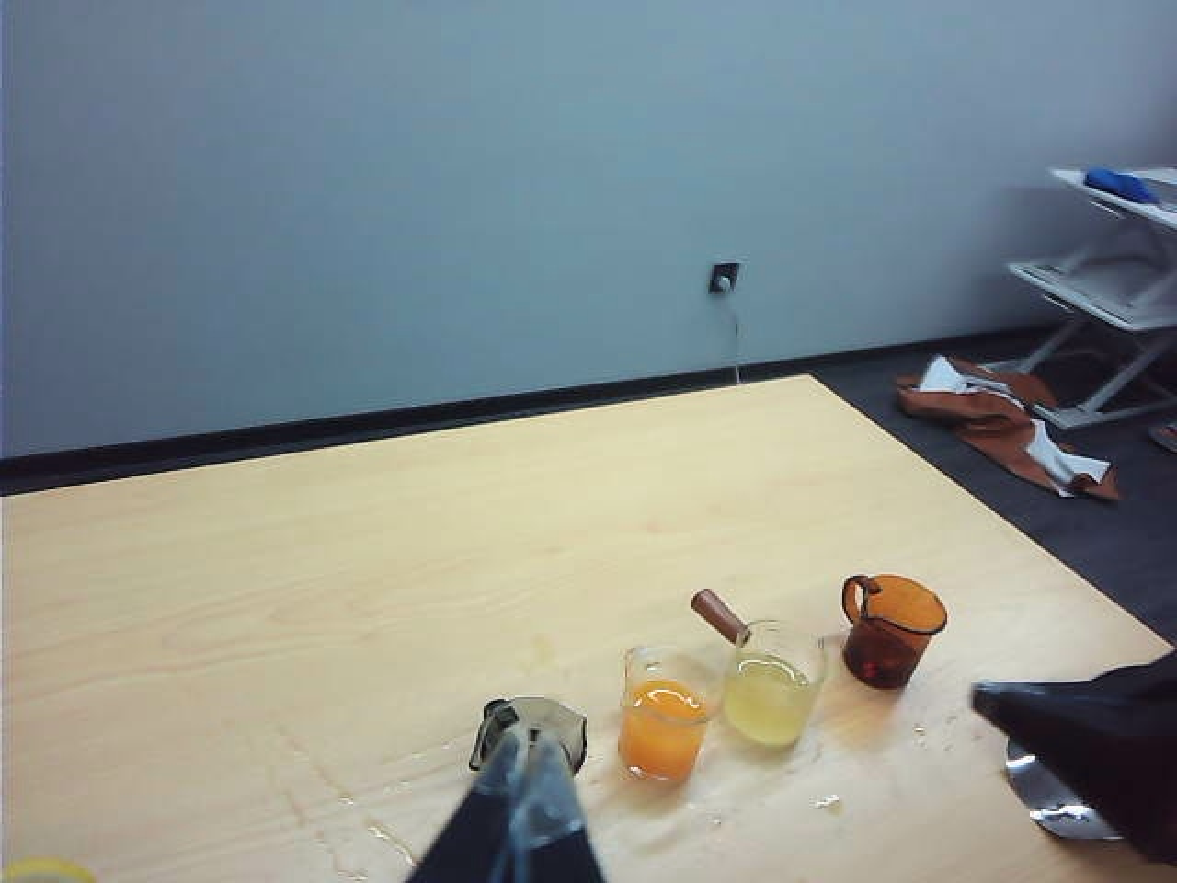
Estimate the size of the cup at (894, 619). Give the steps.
Actual size ≈ 7.8 cm
Edge pixels: (894, 576), (894, 687)
Apparent size = 687 - 576 = 111 px
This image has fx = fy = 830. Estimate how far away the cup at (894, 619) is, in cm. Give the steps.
Distance = focal length × actual size / apparent size = 830 × 7.8 / 111 = 58.3 cm
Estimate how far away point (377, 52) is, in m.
1.62
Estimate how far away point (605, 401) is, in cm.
242.9
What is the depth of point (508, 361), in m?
2.20
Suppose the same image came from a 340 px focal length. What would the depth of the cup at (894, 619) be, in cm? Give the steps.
Distance = focal length × actual size / apparent size = 340 × 7.8 / 111 = 23.9 cm
